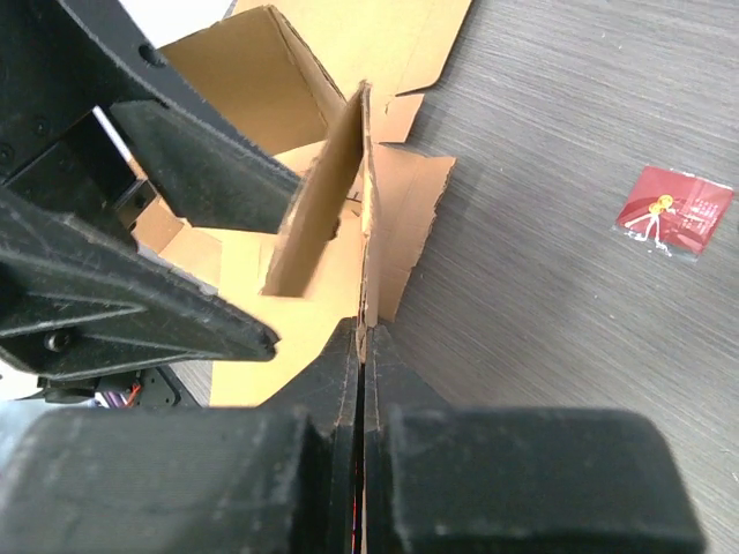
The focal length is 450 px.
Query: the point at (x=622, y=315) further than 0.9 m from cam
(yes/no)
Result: no
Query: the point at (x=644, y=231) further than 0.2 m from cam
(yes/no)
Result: yes
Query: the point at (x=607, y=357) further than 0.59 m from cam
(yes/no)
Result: no
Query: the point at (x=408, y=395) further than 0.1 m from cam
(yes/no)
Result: no
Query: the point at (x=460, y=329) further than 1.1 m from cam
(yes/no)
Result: no
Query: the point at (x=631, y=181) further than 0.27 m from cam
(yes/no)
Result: yes
